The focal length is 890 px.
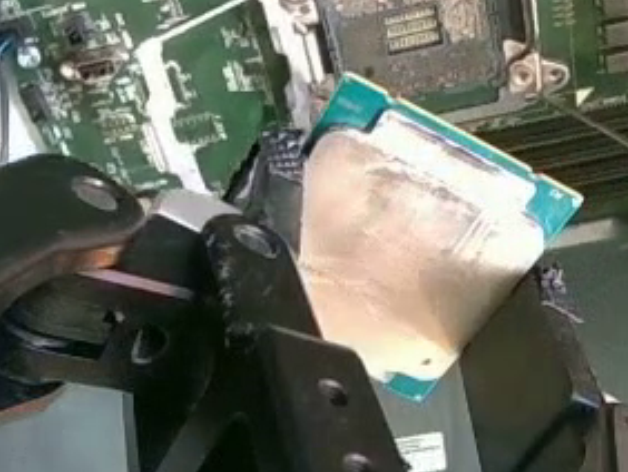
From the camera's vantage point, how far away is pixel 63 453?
310 millimetres

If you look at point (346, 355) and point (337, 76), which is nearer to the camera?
point (346, 355)

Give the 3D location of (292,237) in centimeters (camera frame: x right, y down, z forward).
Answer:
(-0.3, 0.0, 12.5)

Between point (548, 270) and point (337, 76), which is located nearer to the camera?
point (548, 270)

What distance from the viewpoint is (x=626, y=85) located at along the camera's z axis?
0.316 metres

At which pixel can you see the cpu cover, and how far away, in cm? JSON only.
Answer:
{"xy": [163, 101], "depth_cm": 32.5}

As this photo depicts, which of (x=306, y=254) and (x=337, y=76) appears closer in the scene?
(x=306, y=254)

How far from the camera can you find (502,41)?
30.8 centimetres

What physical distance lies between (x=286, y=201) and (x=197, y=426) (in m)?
0.043

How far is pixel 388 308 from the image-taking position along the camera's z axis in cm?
15.1

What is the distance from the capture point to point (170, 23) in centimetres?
31.4

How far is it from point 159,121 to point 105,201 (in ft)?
0.760

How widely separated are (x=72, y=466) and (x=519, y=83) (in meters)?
0.204

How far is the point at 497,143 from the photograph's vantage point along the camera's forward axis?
328 mm

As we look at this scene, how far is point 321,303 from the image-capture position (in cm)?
15.1

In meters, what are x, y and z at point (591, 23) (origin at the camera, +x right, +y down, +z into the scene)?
(0.095, -0.073, 0.306)

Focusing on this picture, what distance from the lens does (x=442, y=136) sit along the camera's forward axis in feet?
0.450
